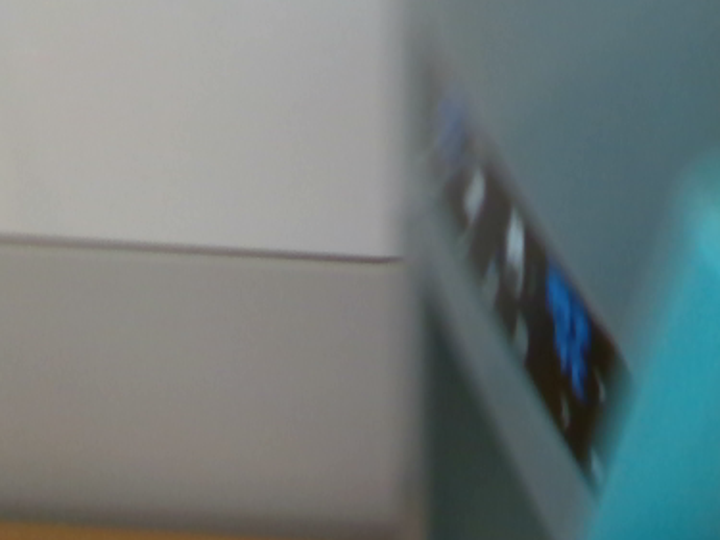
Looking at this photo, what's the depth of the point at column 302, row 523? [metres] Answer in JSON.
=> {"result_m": 0.587}
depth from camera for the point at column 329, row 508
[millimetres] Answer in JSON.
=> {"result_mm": 581}
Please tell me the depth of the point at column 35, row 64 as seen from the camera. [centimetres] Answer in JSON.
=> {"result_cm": 42.6}
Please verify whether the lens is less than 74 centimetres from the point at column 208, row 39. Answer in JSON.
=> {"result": true}
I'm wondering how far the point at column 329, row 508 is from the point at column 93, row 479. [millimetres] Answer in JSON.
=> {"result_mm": 116}
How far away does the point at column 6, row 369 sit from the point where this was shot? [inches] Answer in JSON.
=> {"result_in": 21.3}
